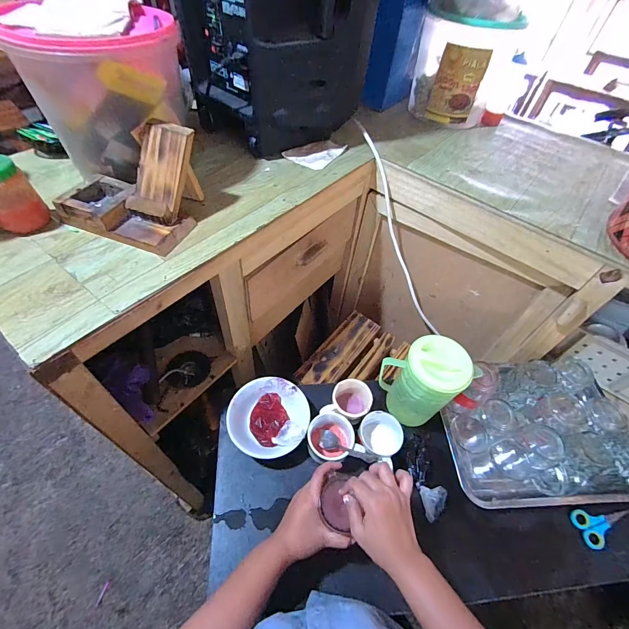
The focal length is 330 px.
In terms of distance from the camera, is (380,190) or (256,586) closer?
(256,586)

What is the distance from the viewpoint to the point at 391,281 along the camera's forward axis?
102.6 centimetres

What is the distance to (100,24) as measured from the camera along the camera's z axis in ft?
1.601

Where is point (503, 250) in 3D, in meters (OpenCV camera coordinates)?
(0.428, -0.146, 0.748)

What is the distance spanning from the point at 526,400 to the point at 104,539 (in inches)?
54.65

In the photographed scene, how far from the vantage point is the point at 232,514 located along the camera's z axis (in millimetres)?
583

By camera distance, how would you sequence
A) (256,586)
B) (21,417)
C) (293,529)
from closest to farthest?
(256,586)
(293,529)
(21,417)

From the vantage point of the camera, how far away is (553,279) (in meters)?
0.705

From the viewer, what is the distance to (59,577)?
3.529ft

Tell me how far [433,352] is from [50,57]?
71.3cm

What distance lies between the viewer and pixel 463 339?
958 mm

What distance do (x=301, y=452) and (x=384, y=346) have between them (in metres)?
0.432

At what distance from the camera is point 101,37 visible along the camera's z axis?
453 mm

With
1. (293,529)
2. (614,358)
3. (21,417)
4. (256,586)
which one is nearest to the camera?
(256,586)

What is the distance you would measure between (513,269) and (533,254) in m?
0.065

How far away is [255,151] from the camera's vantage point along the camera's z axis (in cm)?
73.9

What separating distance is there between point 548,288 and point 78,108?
0.960m

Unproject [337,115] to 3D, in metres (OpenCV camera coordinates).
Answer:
(0.054, -0.466, 0.770)

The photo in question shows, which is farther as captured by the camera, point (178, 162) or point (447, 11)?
point (447, 11)

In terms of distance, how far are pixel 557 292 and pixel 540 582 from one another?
55.4 centimetres

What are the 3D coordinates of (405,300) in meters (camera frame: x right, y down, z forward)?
(0.287, -0.046, 1.043)

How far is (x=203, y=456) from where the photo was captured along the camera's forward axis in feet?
3.009

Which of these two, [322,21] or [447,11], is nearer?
[322,21]
